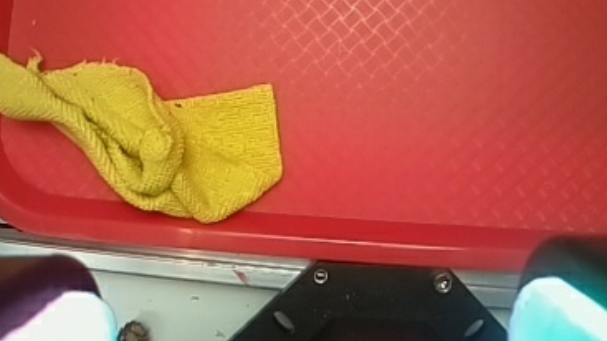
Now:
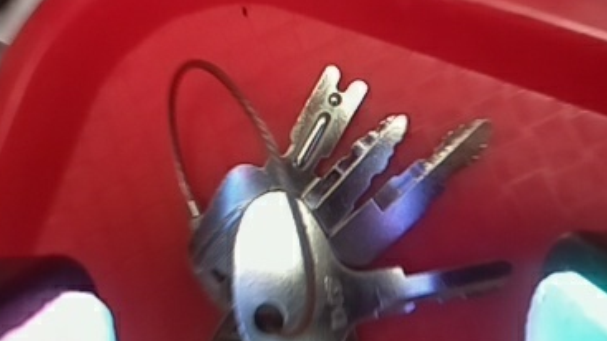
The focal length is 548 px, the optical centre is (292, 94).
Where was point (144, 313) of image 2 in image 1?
out of view
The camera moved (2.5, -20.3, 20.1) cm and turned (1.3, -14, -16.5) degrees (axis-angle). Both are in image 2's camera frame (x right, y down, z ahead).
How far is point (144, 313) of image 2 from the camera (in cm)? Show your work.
Match in image 1: out of view, so can't triangulate
Estimated depth ≈ 13.1 cm
